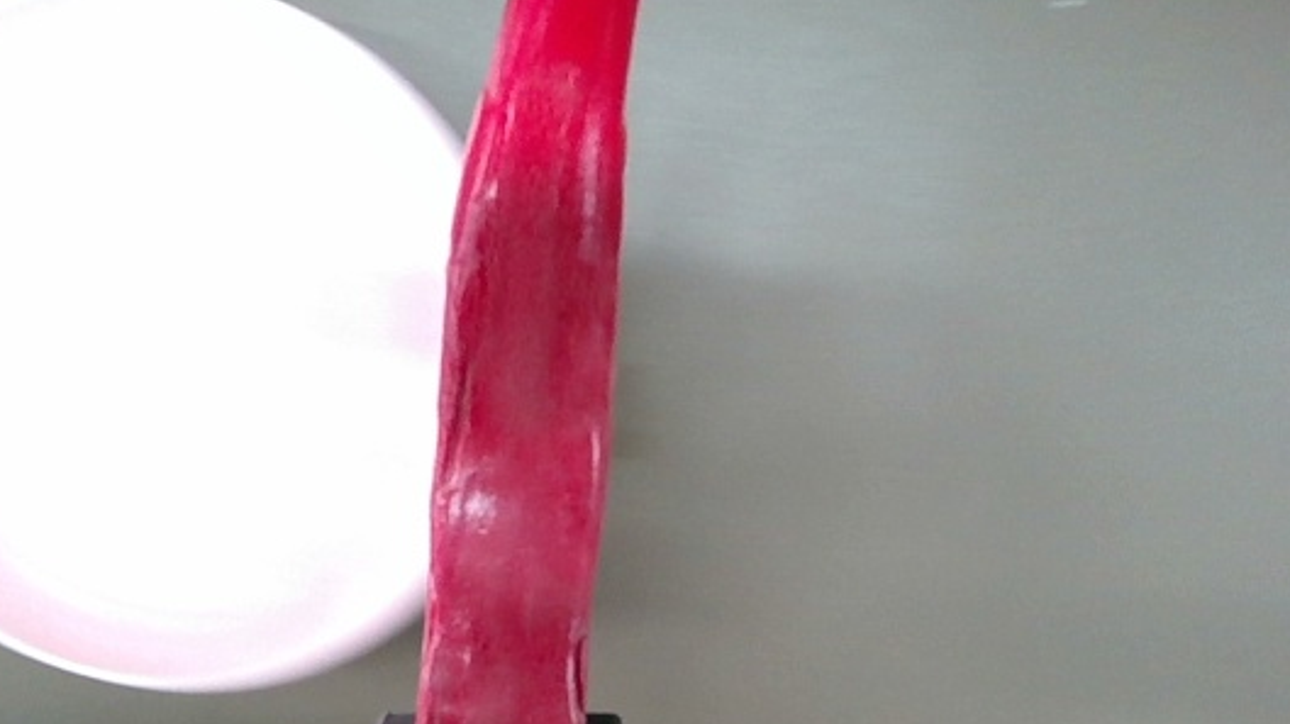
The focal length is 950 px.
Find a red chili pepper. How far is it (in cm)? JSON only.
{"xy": [535, 237], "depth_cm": 11.4}
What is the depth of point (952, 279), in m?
0.28
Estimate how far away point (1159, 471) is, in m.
0.29
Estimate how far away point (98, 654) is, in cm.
27.7
